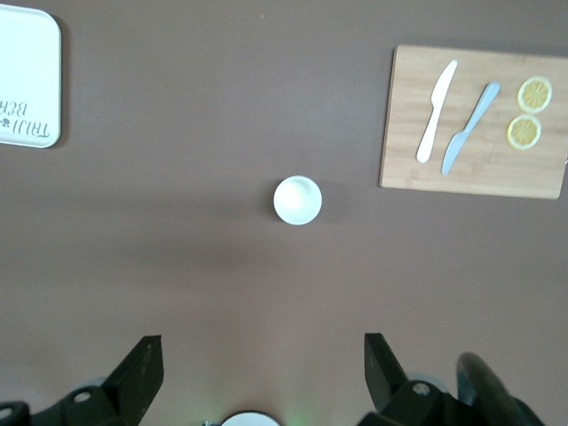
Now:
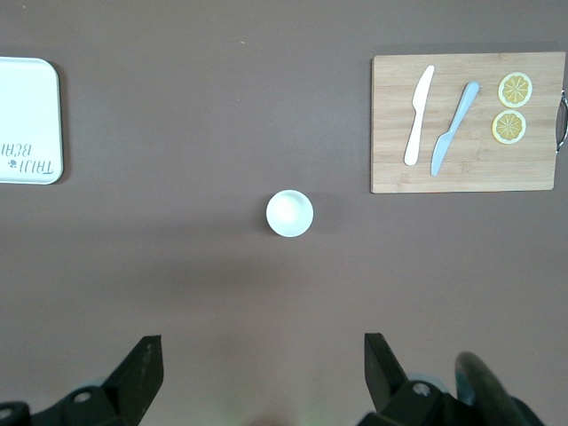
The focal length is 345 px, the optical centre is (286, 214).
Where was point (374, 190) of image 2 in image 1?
[383, 184]
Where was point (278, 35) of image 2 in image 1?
[300, 12]
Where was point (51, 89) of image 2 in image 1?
[52, 45]
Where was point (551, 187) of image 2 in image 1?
[557, 196]
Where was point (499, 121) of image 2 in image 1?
[514, 125]
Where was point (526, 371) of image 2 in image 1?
[510, 373]
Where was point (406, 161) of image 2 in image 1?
[418, 158]
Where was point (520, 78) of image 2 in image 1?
[541, 83]
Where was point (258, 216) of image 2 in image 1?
[264, 200]
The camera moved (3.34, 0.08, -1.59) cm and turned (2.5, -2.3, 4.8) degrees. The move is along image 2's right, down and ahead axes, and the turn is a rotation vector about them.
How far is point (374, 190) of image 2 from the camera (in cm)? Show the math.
In image 1: (383, 184)
Lens distortion: small
Without the rotation = (383, 184) rotated by (-2.5, 2.3, -4.8) degrees = (395, 190)
Disparity in x = 395 - 374 = 21 px
Pixels from centre = 395 - 286 = 109 px
Depth = (focal length * move right - pixels from centre * move ahead) / disparity = (345 * 3.34 - 109 * (-1.59)) / 21 = (1152.3 - (-173.31)) / 21 = 1325.61 / 21 = 63.1 cm
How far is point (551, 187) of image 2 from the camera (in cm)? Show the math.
In image 1: (557, 196)
Lens distortion: small
Without the rotation = (557, 196) rotated by (-2.5, 2.3, -4.8) degrees = (577, 187)
Disparity in x = 577 - 551 = 26 px
Pixels from centre = 577 - 286 = 291 px
Depth = (focal length * move right - pixels from centre * move ahead) / disparity = (345 * 3.34 - 291 * (-1.59)) / 26 = (1152.3 - (-462.69)) / 26 = 1614.99 / 26 = 62.1 cm
